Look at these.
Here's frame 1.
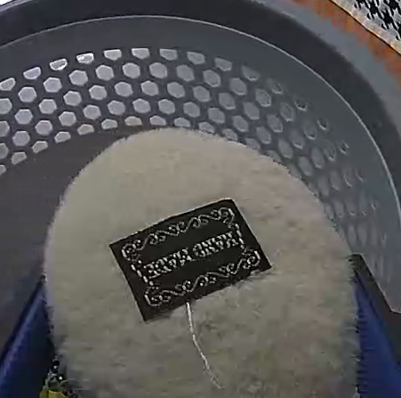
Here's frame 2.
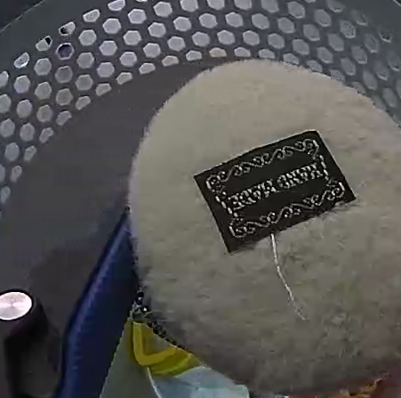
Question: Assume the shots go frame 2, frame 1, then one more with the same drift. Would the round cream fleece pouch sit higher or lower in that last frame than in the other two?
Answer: lower

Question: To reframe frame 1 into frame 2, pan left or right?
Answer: left

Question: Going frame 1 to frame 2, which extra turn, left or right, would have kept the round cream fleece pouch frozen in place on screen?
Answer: right

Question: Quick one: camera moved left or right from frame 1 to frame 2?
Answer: left

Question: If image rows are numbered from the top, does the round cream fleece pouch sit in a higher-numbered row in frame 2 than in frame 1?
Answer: no

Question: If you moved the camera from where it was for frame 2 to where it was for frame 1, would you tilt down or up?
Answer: up

